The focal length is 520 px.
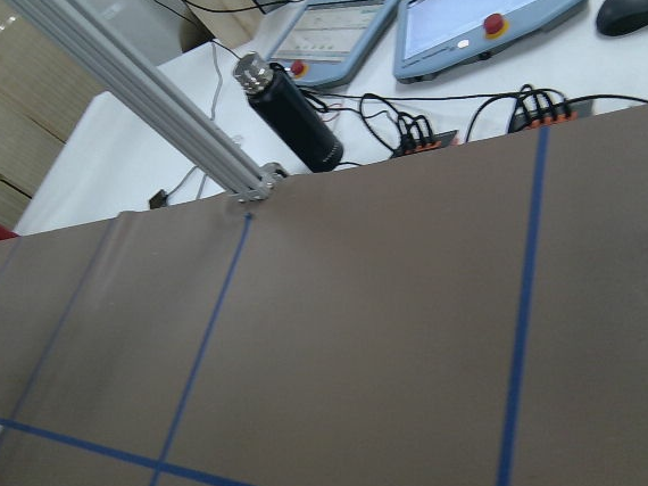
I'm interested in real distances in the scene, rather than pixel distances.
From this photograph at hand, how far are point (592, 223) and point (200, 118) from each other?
0.465 meters

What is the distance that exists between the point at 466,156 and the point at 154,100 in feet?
1.222

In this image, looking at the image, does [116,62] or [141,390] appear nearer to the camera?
[116,62]

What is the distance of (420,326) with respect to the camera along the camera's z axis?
0.515 meters

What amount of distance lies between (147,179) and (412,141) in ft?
2.457

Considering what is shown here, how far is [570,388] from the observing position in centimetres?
41.3

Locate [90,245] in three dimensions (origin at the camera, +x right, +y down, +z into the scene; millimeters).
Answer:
(-458, 4, 1019)

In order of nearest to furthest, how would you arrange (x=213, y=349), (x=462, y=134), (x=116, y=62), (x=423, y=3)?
(x=116, y=62) → (x=213, y=349) → (x=462, y=134) → (x=423, y=3)

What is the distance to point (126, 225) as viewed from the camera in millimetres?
974

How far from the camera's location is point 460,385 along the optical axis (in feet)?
1.519

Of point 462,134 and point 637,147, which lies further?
point 462,134

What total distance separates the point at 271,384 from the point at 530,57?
0.580 m

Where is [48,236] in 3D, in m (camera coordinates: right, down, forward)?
(-0.620, -0.015, 1.167)

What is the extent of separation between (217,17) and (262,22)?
0.114m

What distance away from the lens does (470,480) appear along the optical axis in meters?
0.419

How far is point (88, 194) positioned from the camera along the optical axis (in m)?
1.413

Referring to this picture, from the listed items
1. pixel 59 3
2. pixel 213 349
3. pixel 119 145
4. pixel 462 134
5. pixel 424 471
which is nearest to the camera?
pixel 424 471

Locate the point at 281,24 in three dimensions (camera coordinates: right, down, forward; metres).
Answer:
(-0.105, -0.536, 1.289)

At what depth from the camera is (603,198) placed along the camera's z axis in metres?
0.477

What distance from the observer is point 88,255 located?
3.288ft

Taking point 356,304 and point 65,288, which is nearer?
point 356,304

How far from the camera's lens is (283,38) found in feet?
3.934

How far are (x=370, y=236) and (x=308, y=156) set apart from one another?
0.292 metres
